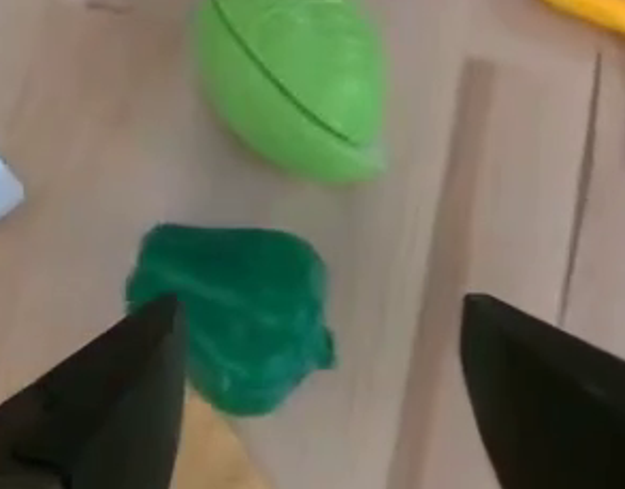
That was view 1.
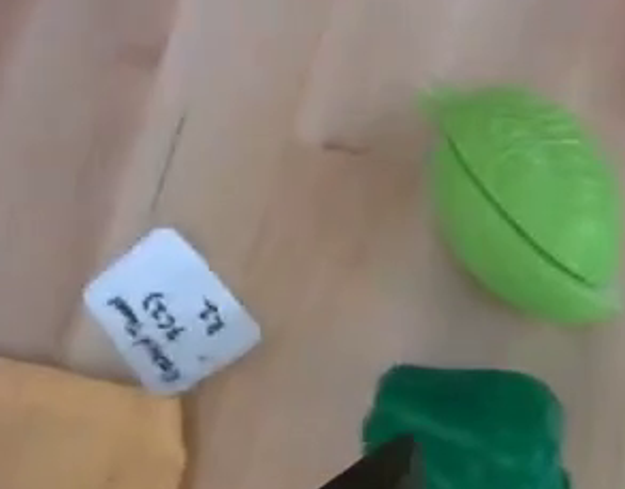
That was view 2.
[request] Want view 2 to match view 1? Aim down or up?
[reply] Down.
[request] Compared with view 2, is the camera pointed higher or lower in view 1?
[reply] Lower.
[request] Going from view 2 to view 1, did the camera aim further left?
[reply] No.
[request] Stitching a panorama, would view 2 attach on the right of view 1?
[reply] No.
